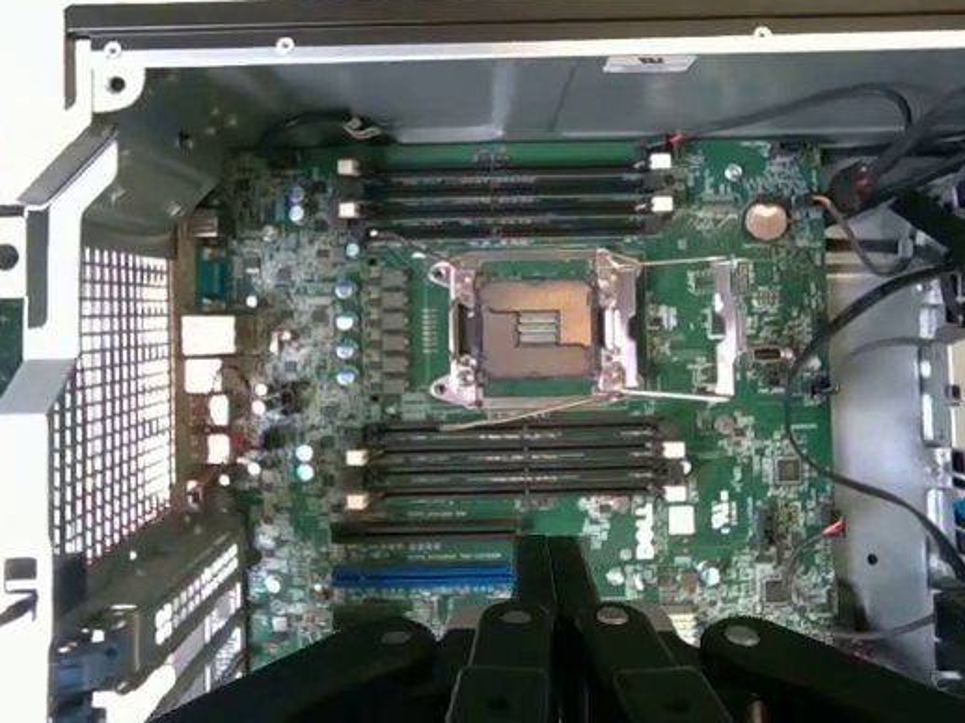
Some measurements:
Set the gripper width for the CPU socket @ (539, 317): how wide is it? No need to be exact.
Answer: 9 cm
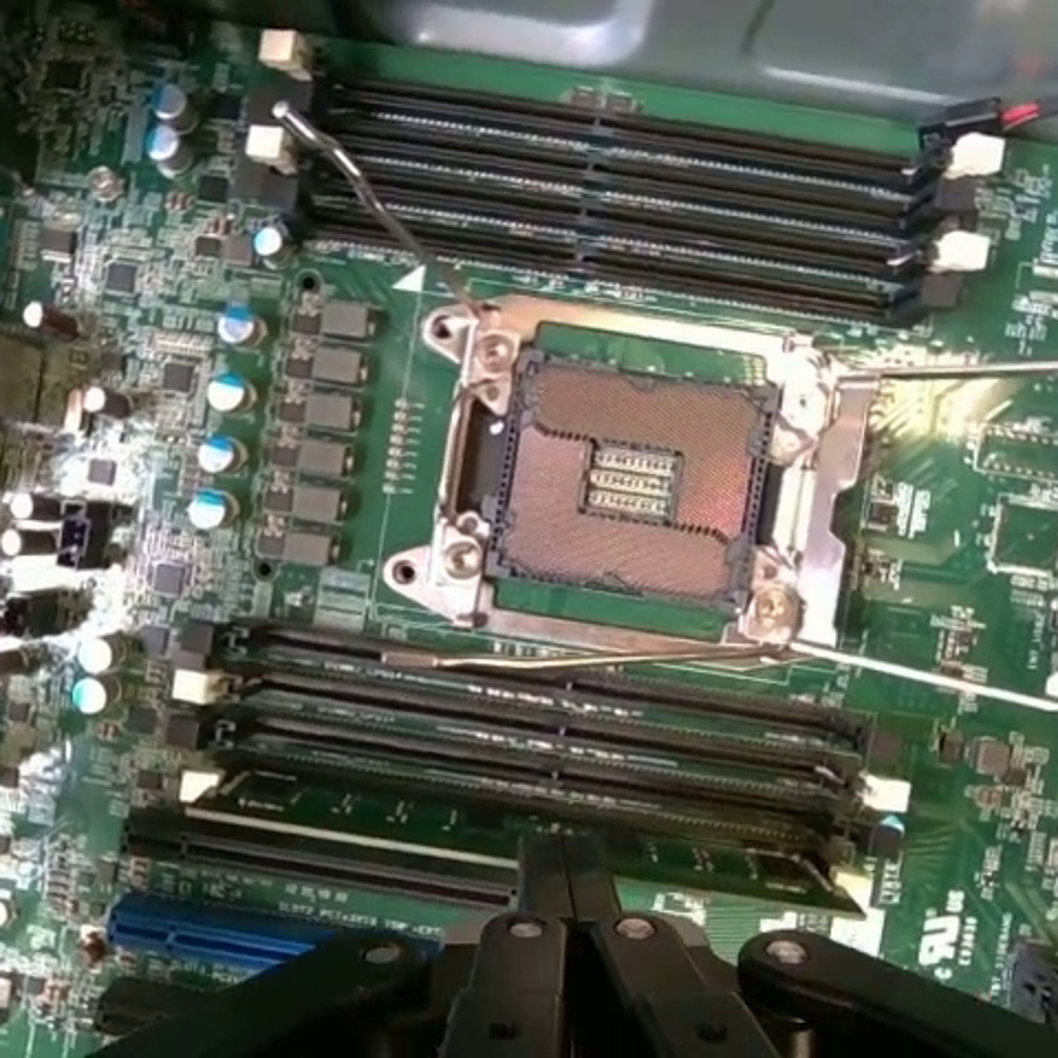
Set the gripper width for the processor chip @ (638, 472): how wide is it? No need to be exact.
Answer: 6 cm
